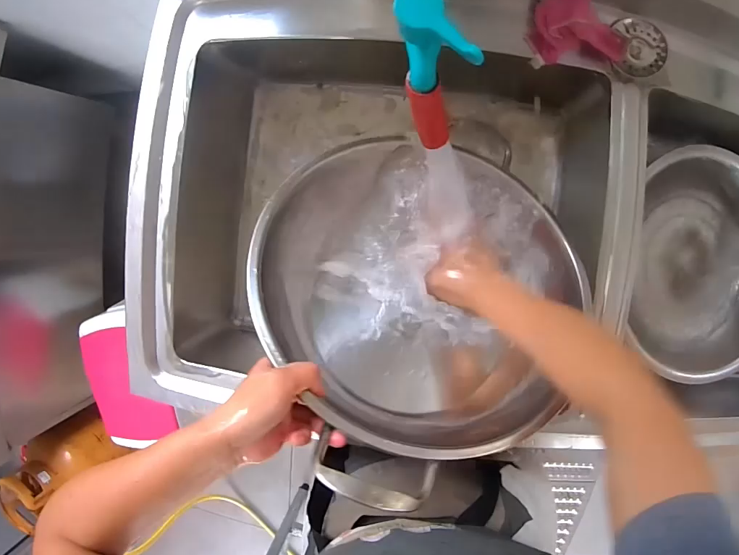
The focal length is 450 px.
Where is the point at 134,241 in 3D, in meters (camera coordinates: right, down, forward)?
(-0.299, -0.045, 0.509)

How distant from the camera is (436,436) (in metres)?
0.402

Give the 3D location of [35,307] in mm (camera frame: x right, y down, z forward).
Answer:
(-587, 57, 617)

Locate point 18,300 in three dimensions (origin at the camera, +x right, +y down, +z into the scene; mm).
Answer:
(-634, 46, 616)

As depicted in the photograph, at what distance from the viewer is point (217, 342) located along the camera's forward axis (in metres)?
0.545

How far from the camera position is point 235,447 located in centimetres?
30.1

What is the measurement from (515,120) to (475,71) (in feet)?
0.312

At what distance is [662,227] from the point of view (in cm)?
60.7

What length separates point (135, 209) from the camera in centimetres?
50.3

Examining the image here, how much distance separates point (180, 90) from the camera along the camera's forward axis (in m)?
0.481

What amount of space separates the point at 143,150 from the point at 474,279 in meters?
0.430

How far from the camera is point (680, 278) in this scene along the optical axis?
0.604 m

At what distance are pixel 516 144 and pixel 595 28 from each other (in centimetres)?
24.9

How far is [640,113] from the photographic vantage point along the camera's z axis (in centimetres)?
41.8

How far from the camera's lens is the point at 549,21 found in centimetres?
38.8
